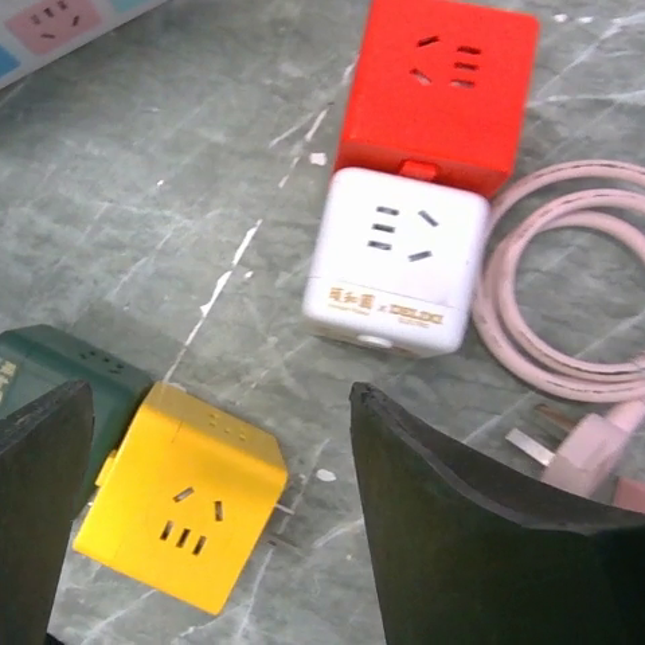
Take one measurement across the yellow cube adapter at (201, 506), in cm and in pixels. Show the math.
Real size ≈ 6.0 cm
Edge pixels: (108, 460), (259, 535)
Size in the image = √((259 − 108)² + (535 − 460)²) = 169 px
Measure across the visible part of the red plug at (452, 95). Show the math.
Real size ≈ 5.7 cm
Edge pixels: (355, 78), (523, 108)
Size in the image = √((523 − 355)² + (108 − 78)²) = 171 px
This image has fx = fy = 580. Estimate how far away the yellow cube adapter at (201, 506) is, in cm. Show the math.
Distance from the camera = focal length × real size ÷ size in the image = 580 × 6.0 ÷ 169 = 20.6 cm
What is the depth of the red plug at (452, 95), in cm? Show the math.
Distance from the camera = focal length × real size ÷ size in the image = 580 × 5.7 ÷ 171 = 19.3 cm
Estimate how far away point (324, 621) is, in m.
0.262
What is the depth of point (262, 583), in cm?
26.4
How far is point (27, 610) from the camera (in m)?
0.104
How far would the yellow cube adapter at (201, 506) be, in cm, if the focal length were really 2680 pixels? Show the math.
Distance from the camera = focal length × real size ÷ size in the image = 2680 × 6.0 ÷ 169 = 95.1 cm
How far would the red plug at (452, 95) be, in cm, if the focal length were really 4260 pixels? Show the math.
Distance from the camera = focal length × real size ÷ size in the image = 4260 × 5.7 ÷ 171 = 142.0 cm
